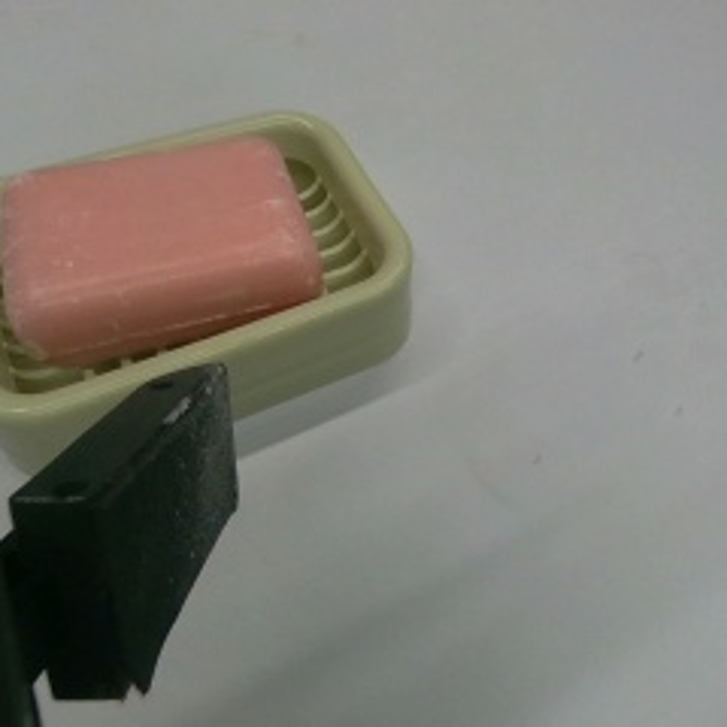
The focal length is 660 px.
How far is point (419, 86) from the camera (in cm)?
28.3
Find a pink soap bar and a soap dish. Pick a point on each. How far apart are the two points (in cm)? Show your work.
Pink soap bar: pixel (159, 249), depth ~ 16.5 cm
Soap dish: pixel (37, 401), depth ~ 15.4 cm
Difference in the image plane ~ 4.5 cm
Depth difference = 16.5 - 15.4 = 1.1 cm
Straight-line distance = sqrt(difference in the image plane**2 + depth difference**2) = sqrt(4.5**2 + 1.1**2) = 4.6 cm
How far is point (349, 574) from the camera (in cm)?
17.2
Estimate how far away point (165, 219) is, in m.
0.169
